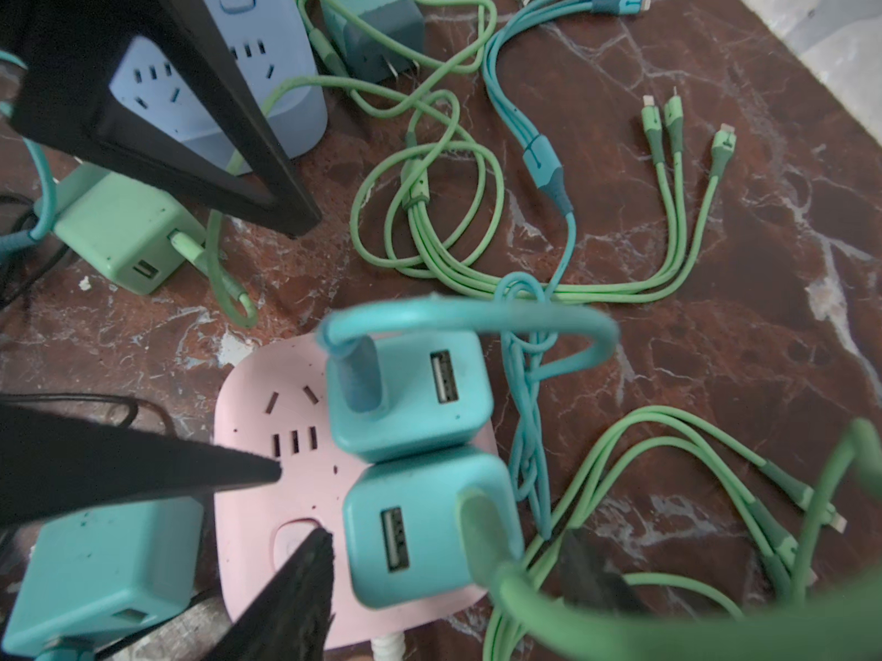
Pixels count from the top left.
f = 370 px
Prompt: If this photo were mirrored left-to-right, would the teal charger at pixel 103,573 then appear to the right of the pink socket?
Response: Yes.

Prompt: Which direction should a lid resting on the teal charger at pixel 103,573 be shifted in the image to cover the pink socket instead, left or right?
Response: Right.

Prompt: If a hand at the photo's centre retreats from the green charger at pixel 120,234, does it go left or right?
Response: Right.

Prompt: Suppose the gripper picks items starting from the bottom of the frame and working up. Which of the teal charger at pixel 103,573 or the pink socket does it pick first?
Response: The teal charger.

